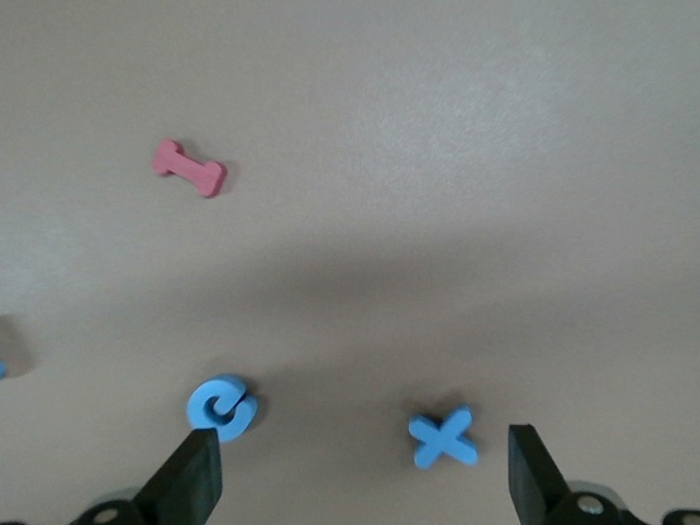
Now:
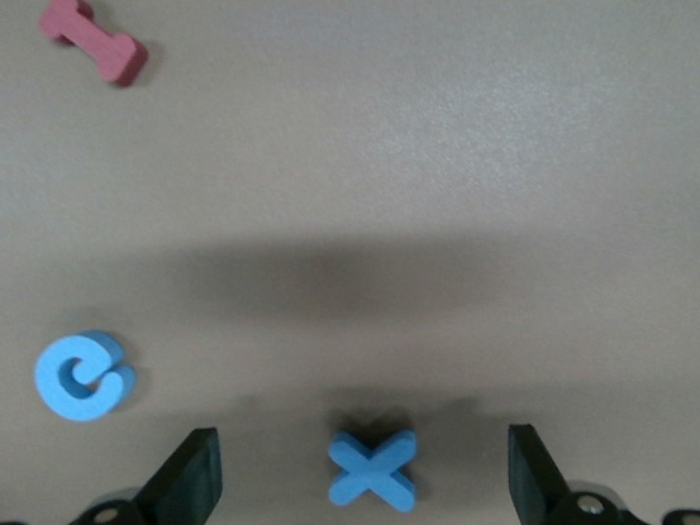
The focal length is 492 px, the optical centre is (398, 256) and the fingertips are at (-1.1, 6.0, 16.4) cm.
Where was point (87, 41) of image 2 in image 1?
[186, 170]
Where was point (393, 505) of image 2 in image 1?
[462, 461]
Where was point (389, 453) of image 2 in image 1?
[452, 423]
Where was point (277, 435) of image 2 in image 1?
[368, 425]
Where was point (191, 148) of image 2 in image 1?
[269, 230]
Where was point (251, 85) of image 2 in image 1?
[303, 178]
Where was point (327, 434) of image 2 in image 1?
[405, 417]
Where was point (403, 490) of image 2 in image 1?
[467, 448]
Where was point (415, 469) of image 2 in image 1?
[473, 432]
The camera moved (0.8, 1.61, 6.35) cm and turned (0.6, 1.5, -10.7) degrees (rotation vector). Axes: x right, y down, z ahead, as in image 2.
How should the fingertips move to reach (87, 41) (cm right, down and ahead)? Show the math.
Match in image 1: (186, 170)
Lens distortion: small
Without the rotation = (186, 170) rotated by (-0.6, -1.5, 10.7) degrees = (191, 135)
Shift in x = 191 - 87 = 104 px
Pixels from centre = 191 - 398 = -207 px
Depth = (focal length * move right - pixels from centre * move ahead) / shift = (492 * 0.8 - (-207) * 6.35) / 104 = (393.6 - (-1314.45)) / 104 = 1708.05 / 104 = 16.4 cm
Right of the camera = (x - centre x) * depth / focal length = (87 - 398) * 16.4 / 492 = -10.4 cm
Down from the camera = (y - centre y) * depth / focal length = (41 - 256) * 16.4 / 492 = -7.2 cm
Offset = (right, down, depth) - fingertips = (-10.4, -7.2, 16.4) - (-1.1, 6.0, 16.4) = (-9.3, -13.2, 0.0) cm
Between the fingers? no
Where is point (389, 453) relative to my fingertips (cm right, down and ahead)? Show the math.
Match in image 1: (452, 423)
Lens distortion: small
Without the rotation = (452, 423) rotated by (-0.6, -1.5, 10.7) degrees = (407, 434)
Shift in y = 434 - 453 = -19 px
Pixels from centre = 434 - 256 = 178 px
Depth = (focal length * move down - pixels from centre * move ahead) / shift = (492 * 1.61 - 178 * 6.35) / (-19) = (792.12 - 1130.3) / (-19) = -338.18 / (-19) = 17.8 cm
Right of the camera = (x - centre x) * depth / focal length = (389 - 398) * 17.8 / 492 = -0.3 cm
Down from the camera = (y - centre y) * depth / focal length = (453 - 256) * 17.8 / 492 = 7.1 cm
Offset = (right, down, depth) - fingertips = (-0.3, 7.1, 17.8) - (-1.1, 6.0, 16.4) = (0.8, 1.1, 1.4) cm
Between the fingers? maybe
